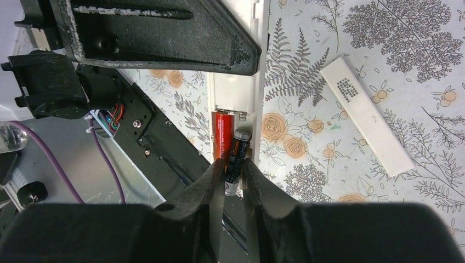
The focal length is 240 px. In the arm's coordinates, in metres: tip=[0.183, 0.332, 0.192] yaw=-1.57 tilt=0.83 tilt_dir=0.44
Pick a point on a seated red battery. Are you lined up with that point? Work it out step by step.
Seated red battery: pixel (222, 134)
Going straight down, the gripper lands at: (233, 163)
Gap right in the picture ≈ -0.002 m
Gap up in the picture ≈ 0.019 m
Picture right, in the arm's axes = (cos(yaw), sin(yaw)) = (cos(-1.57), sin(-1.57)) = (0.001, -1.000)
Picture up, in the arm's axes = (-sin(yaw), cos(yaw)) = (1.000, 0.001)
Move = gap right × picture right + gap up × picture up = -0.002 × (0.001, -1.000) + 0.019 × (1.000, 0.001) = (0.019, 0.002) m
Goal = tip + move = (0.183, 0.332) + (0.019, 0.002) = (0.202, 0.334) m
Length of the move = √(0.019² + 0.002²) = 0.019 m
Lined up (within 0.02 m)? 0.019 < 0.02, so yes
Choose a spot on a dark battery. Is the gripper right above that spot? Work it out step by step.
Dark battery: pixel (238, 149)
Going straight down, the gripper lands at: (233, 163)
Gap right in the picture ≈ 0.008 m
Gap up in the picture ≈ 0.011 m
Picture right, in the arm's axes = (cos(yaw), sin(yaw)) = (cos(-1.57), sin(-1.57)) = (0.001, -1.000)
Picture up, in the arm's axes = (-sin(yaw), cos(yaw)) = (1.000, 0.001)
Move = gap right × picture right + gap up × picture up = 0.008 × (0.001, -1.000) + 0.011 × (1.000, 0.001) = (0.011, -0.008) m
Goal = tip + move = (0.183, 0.332) + (0.011, -0.008) = (0.194, 0.324) m
Length of the move = √(0.011² + (-0.008)²) = 0.014 m
Lined up (within 0.02 m)? 0.014 < 0.02, so yes
